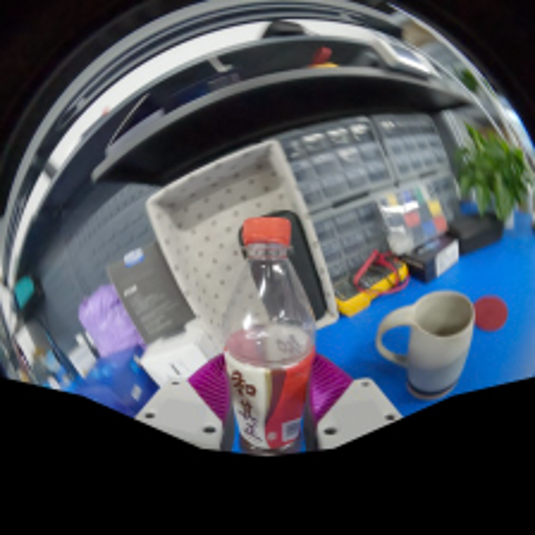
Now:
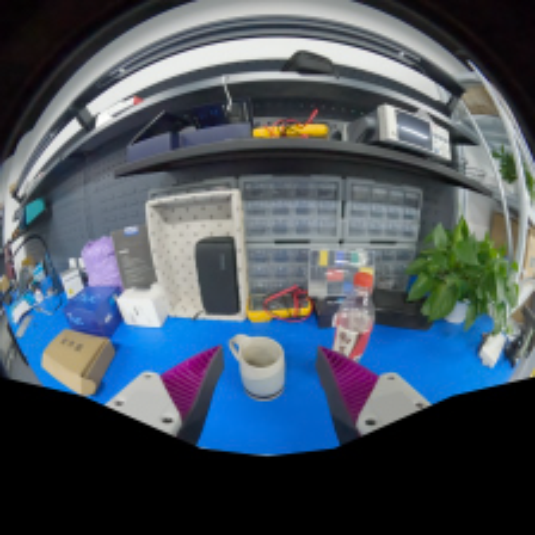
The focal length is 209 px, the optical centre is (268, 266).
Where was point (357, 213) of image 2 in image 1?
[396, 150]
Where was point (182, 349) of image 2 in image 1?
hidden
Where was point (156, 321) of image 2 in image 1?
hidden
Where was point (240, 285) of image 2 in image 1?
[321, 268]
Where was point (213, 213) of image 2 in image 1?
[245, 192]
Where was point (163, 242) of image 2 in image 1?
[185, 256]
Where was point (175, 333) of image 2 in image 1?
hidden
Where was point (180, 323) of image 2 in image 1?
hidden
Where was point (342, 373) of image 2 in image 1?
on the gripper
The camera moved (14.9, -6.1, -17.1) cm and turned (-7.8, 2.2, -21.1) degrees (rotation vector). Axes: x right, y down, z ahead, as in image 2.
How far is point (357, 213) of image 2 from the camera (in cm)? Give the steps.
Match in image 1: (396, 150)
Lens distortion: too large to triangulate
Estimated depth ≈ 53.3 cm
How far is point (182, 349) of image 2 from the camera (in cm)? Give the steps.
Match in image 1: hidden, so can't triangulate
Estimated depth ≈ 45.3 cm
